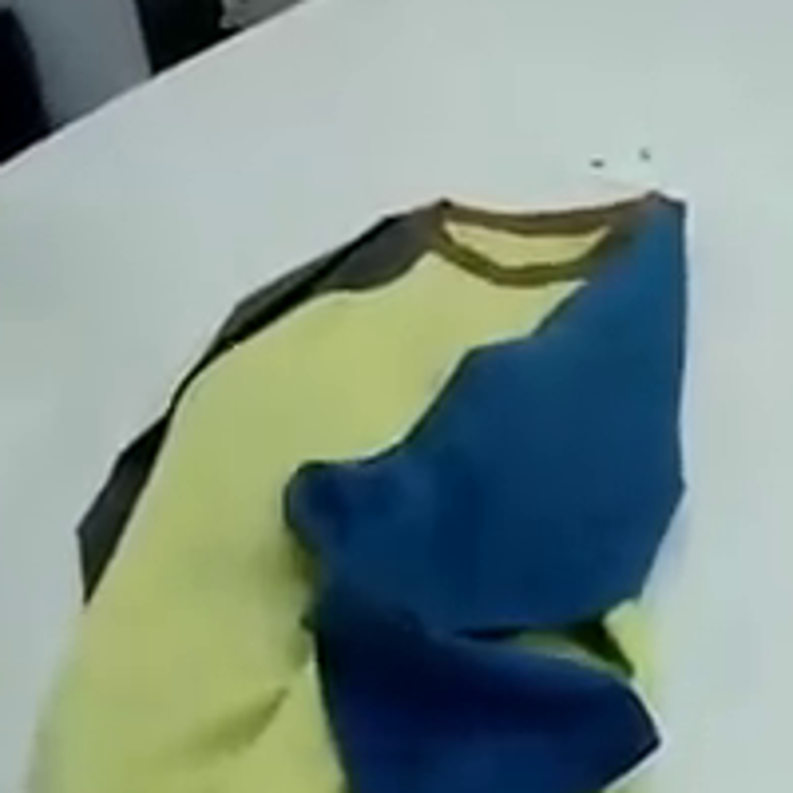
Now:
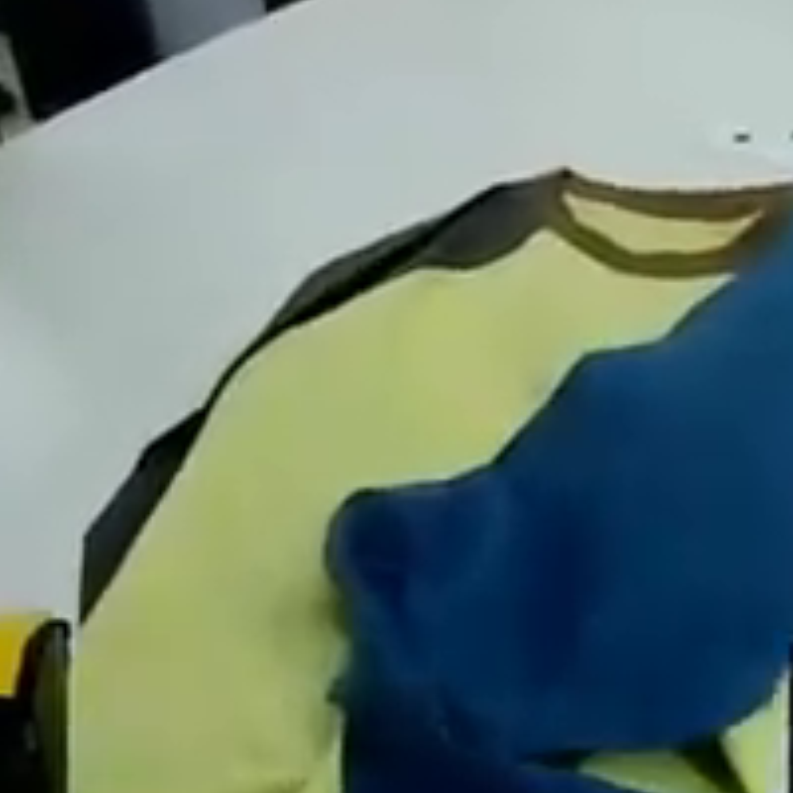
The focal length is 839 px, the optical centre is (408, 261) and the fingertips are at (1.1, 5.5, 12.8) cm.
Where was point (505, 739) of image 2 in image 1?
[442, 623]
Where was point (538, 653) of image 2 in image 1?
[457, 565]
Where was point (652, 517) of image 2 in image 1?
[533, 465]
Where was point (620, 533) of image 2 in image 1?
[510, 478]
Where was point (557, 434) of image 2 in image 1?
[453, 412]
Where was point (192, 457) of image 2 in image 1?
[161, 459]
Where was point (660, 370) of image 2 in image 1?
[531, 358]
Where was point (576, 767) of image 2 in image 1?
[501, 641]
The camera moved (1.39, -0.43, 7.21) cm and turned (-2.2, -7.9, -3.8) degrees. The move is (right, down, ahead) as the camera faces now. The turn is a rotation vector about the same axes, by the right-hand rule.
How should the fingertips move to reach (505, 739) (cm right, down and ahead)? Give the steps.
Match in image 1: (442, 623)
Lens distortion: too large to triangulate
Depth by eye ≈ 16.2 cm
Right of the camera ≈ 2.1 cm
Down from the camera ≈ 10.5 cm
Offset = (right, down, depth) - fingertips = (2.1, 10.5, 16.2) - (1.1, 5.5, 12.8) = (1.0, 5.0, 3.4) cm
Between the fingers? no
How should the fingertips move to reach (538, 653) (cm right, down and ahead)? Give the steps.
Match in image 1: (457, 565)
Lens distortion: too large to triangulate
Depth by eye ≈ 19.8 cm
Right of the camera ≈ 3.4 cm
Down from the camera ≈ 10.1 cm
Offset = (right, down, depth) - fingertips = (3.4, 10.1, 19.8) - (1.1, 5.5, 12.8) = (2.3, 4.6, 7.0) cm
Between the fingers? no
